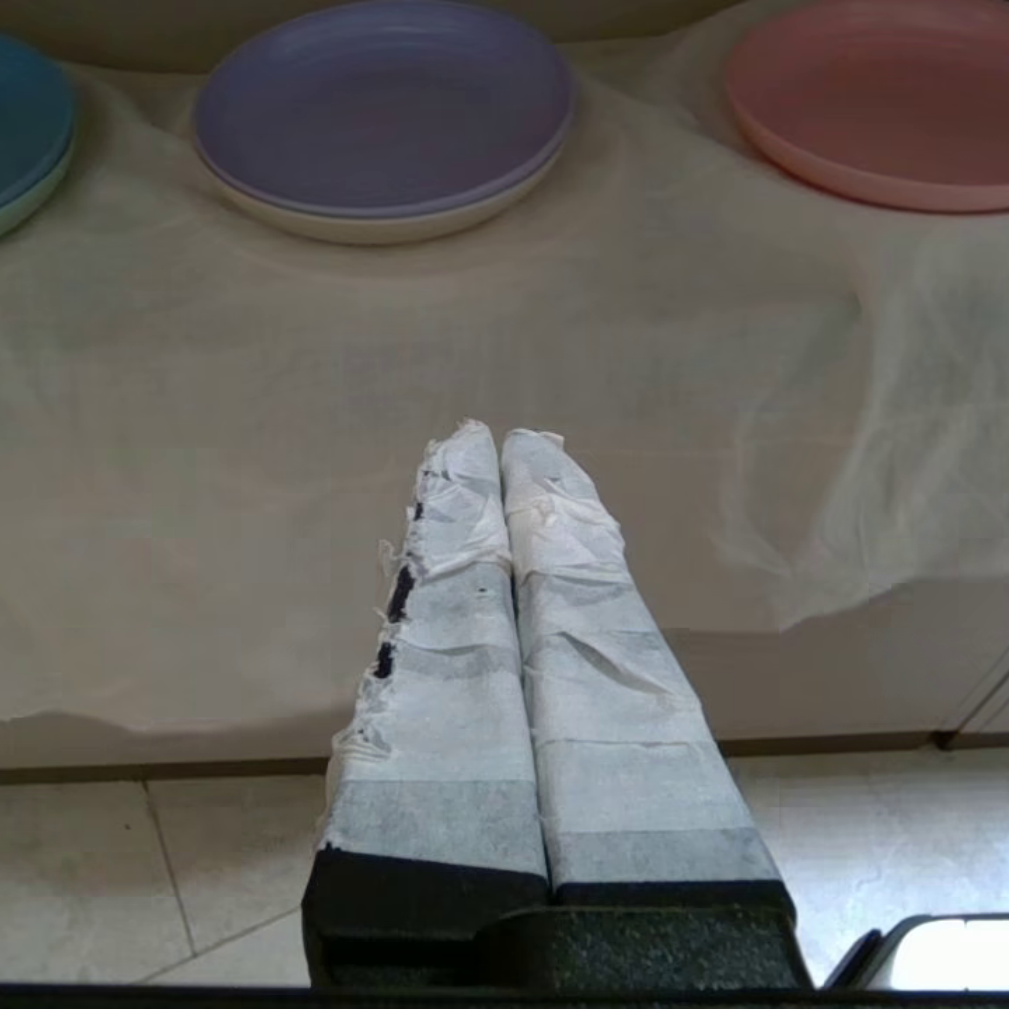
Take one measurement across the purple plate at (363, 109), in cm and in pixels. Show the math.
Physical size: about 20.3 cm
Endpoints: (195, 109), (572, 109)
Size in pixels = 572 - 195 = 377 px
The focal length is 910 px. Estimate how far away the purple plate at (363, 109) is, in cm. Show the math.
Depth = focal length * physical size / size in pixels = 910 * 20.3 / 377 = 49.0 cm
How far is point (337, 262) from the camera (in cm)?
43.3
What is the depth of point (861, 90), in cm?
50.4
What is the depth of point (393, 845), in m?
0.073
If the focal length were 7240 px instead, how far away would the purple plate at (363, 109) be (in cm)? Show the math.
Depth = focal length * physical size / size in pixels = 7240 * 20.3 / 377 = 389.8 cm
